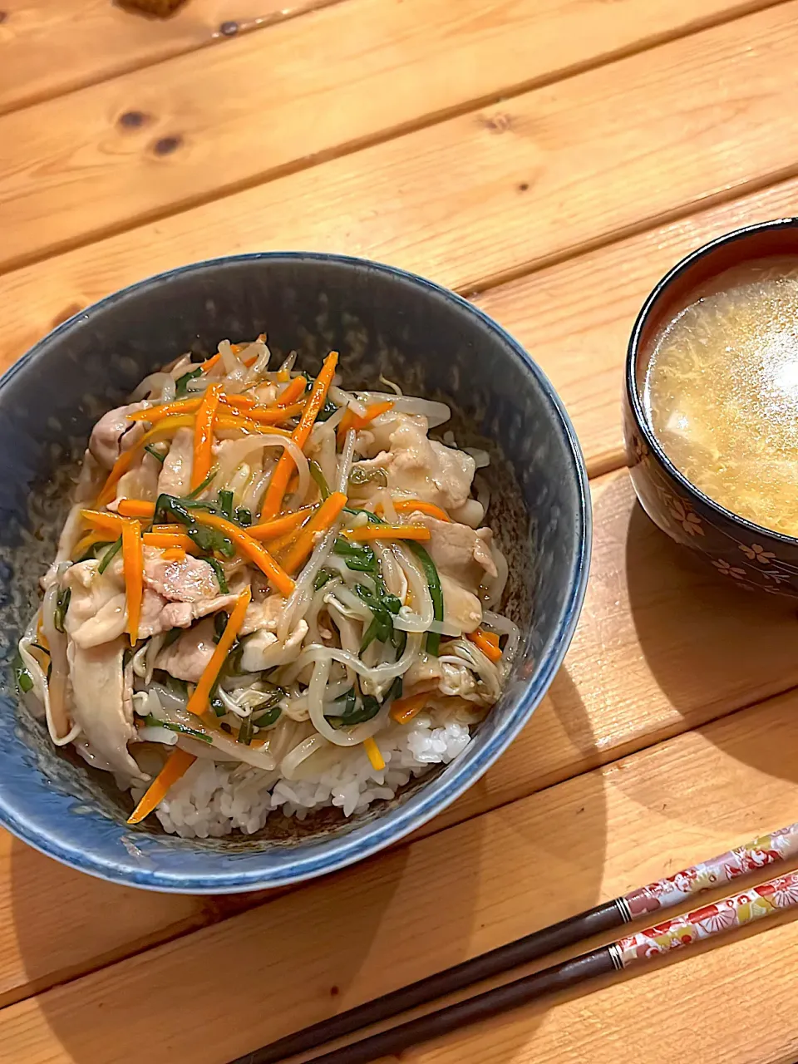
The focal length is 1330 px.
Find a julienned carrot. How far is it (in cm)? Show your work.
Location: (299, 439)
Edge pixels: (265, 519), (335, 352)
Apparent size = sqrt((335 - 265)^2 + (519 - 352)^2) = 181 px
True size: about 5.2 cm
Depth = focal length * true size / apparent size = 1330 * 5.2 / 181 = 38.2 cm
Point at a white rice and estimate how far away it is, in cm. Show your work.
Location: (337, 785)
Edge pixels: (159, 820), (468, 740)
Apparent size = sqrt((468 - 159)^2 + (820 - 740)^2) = 319 px
True size: about 8.7 cm
Depth = focal length * true size / apparent size = 1330 * 8.7 / 319 = 36.3 cm
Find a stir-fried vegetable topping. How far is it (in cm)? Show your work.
Location: (269, 588)
Edge pixels: (31, 698), (470, 490)
Apparent size = sqrt((470 - 31)^2 + (698 - 490)^2) = 486 px
True size: about 13.2 cm
Depth = focal length * true size / apparent size = 1330 * 13.2 / 486 = 36.1 cm
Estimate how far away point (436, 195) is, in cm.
48.5
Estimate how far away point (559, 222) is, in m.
0.474
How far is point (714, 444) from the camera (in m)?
0.382
